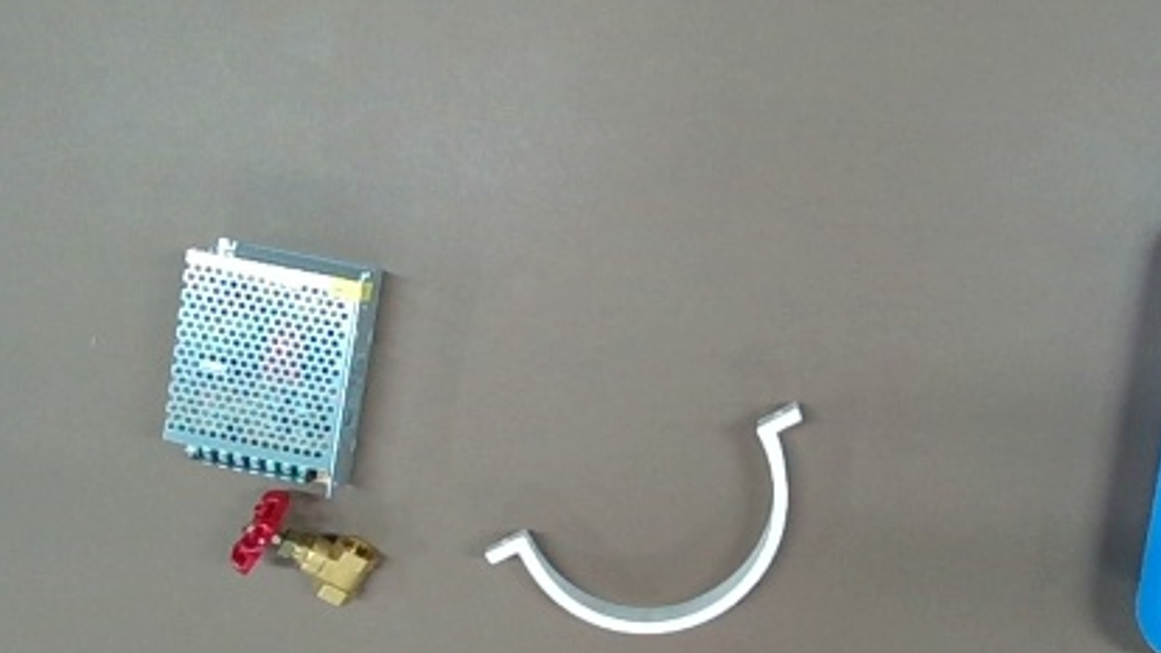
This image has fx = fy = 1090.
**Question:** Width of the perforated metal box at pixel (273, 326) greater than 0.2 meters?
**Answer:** Nope.

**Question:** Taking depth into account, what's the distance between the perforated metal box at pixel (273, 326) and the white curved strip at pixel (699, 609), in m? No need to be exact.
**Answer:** 0.29 meters.

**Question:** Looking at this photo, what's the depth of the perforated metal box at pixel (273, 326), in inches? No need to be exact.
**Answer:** 24 inches.

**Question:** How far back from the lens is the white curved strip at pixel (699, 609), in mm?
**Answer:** 627 millimeters.

